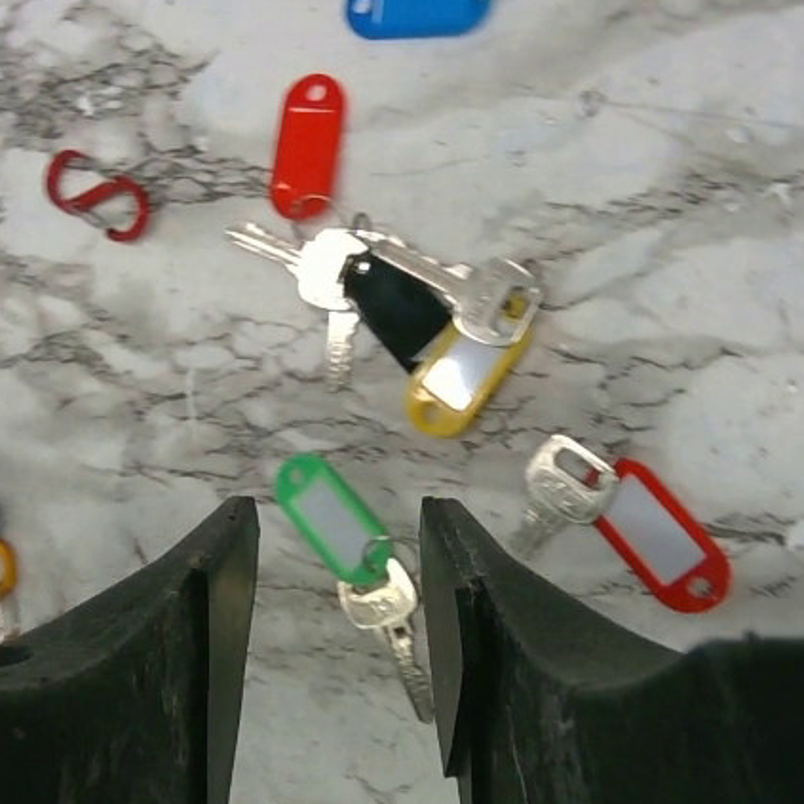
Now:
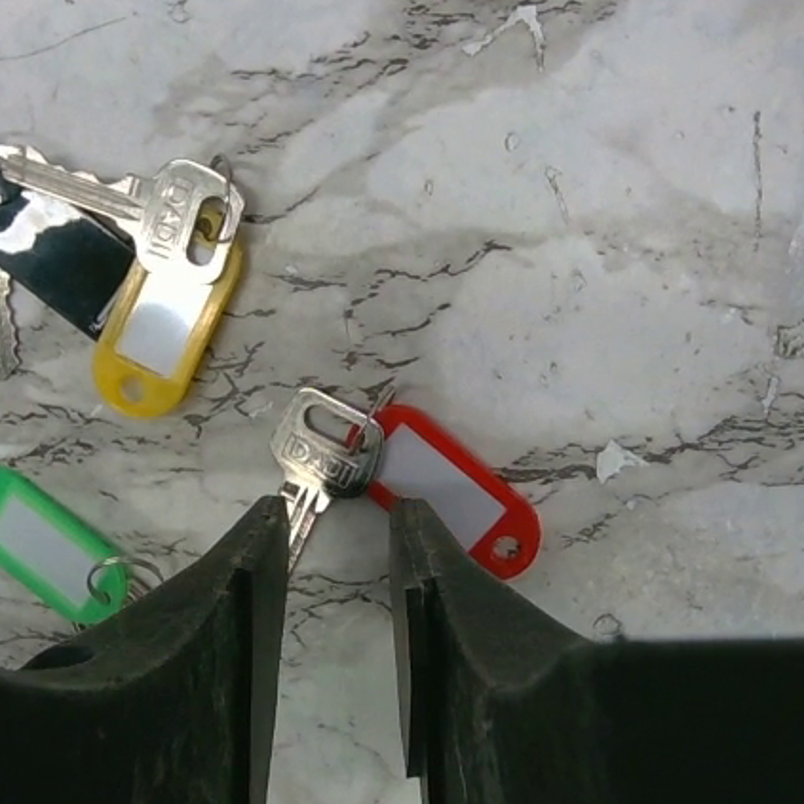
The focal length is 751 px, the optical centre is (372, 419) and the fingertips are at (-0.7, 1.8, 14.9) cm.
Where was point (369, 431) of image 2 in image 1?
[604, 475]
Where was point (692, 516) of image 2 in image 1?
out of view
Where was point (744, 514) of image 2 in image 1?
out of view
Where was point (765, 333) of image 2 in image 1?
out of view
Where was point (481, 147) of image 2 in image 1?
[729, 279]
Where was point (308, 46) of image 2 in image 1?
[608, 192]
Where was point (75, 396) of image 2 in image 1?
[381, 413]
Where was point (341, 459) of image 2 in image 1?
[578, 493]
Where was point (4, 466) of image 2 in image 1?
[316, 456]
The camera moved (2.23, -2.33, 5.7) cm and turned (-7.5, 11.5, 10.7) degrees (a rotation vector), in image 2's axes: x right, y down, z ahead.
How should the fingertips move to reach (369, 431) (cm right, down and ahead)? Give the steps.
In image 1: (604, 475)
Lens distortion: small
Corrected for the turn = (604, 475) rotated by (7.5, -11.5, -10.7) degrees = (444, 348)
Disparity in y = 348 − 431 = -83 px
Pixels from centre = 348 − 419 = -71 px
Depth = (focal length × move down − pixels from centre × move ahead) ÷ disparity = (751 × (-2.33) − (-71) × 5.7) ÷ (-83) = (-1749.83 − (-404.7)) ÷ (-83) = -1345.13 ÷ (-83) = 16.2 cm
Right of the camera = (x − centre x) × depth ÷ focal length = (369 − 372) × 16.2 ÷ 751 = -0.1 cm
Down from the camera = (y − centre y) × depth ÷ focal length = (431 − 419) × 16.2 ÷ 751 = 0.3 cm
Offset = (right, down, depth) − fingertips = (-0.1, 0.3, 16.2) − (-0.7, 1.8, 14.9) = (0.6, -1.5, 1.3) cm
Between the fingers? no
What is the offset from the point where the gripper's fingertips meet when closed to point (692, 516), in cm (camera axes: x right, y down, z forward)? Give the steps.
In image 1: out of view, so can't triangulate
Depth ≈ 15.9 cm
Right of the camera = (x − centre x) × depth ÷ focal length = (692 − 372) × 15.9 ÷ 751 = 6.8 cm
Down from the camera = (y − centre y) × depth ÷ focal length = (516 − 419) × 15.9 ÷ 751 = 2.1 cm
Offset = (right, down, depth) − fingertips = (6.8, 2.1, 15.9) − (-0.7, 1.8, 14.9) = (7.5, 0.3, 1.0) cm
Between the fingers? no
